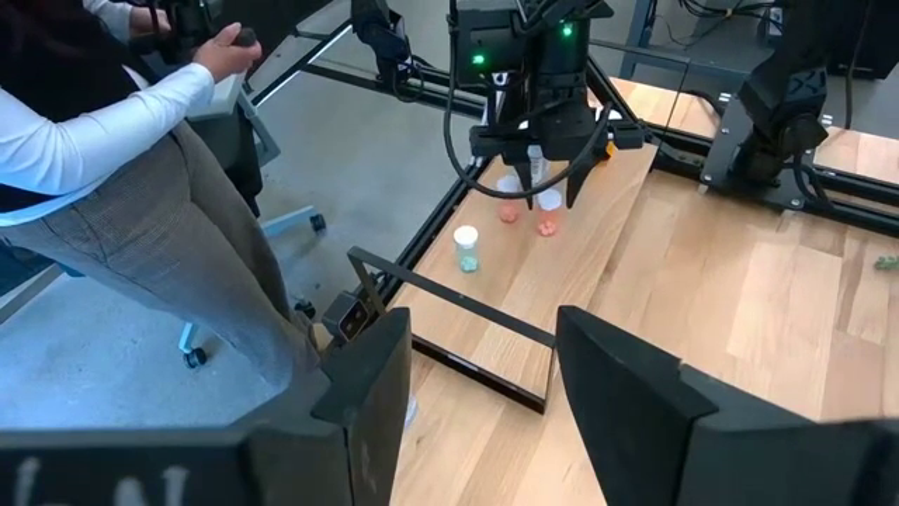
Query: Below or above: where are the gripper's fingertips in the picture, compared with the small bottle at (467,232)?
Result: below
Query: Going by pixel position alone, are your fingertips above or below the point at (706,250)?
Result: below
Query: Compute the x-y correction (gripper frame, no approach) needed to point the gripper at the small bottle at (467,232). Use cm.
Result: right by 0.7, down by 10.4
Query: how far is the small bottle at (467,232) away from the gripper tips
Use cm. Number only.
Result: 39.6
